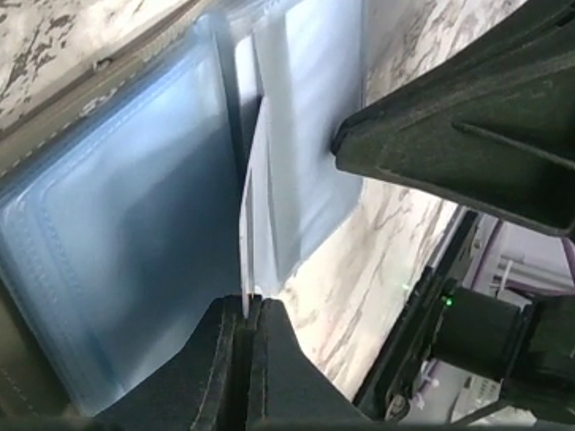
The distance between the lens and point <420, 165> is 8 inches.
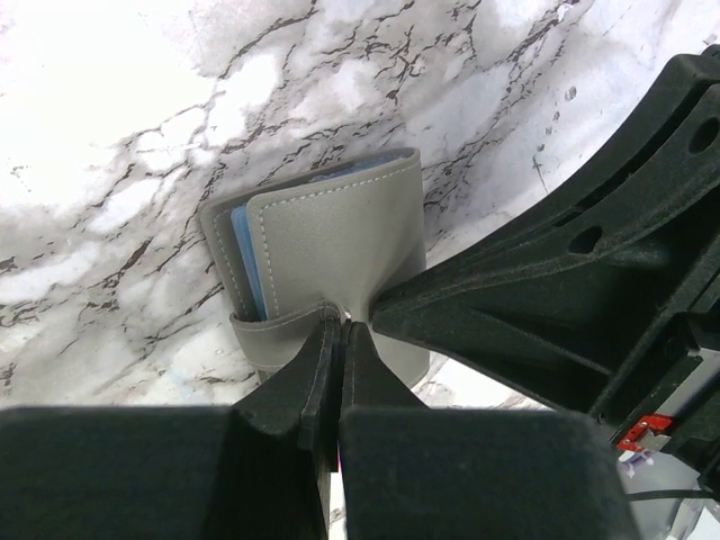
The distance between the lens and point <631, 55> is 9 inches.
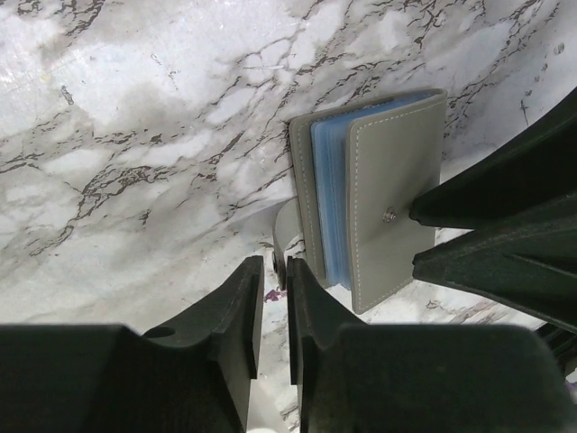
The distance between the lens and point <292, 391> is 10 inches.
